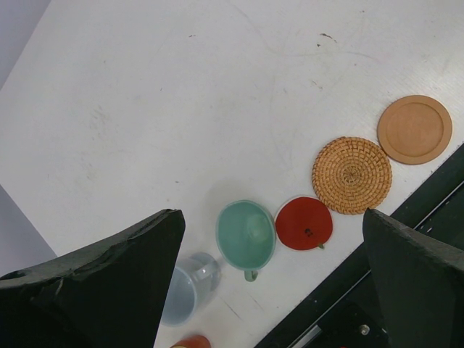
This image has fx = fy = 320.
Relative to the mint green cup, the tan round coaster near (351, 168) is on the right in the image.
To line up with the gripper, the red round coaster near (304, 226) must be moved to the left in this image.
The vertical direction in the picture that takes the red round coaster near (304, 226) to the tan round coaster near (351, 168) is up.
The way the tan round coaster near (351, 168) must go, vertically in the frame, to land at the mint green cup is down.
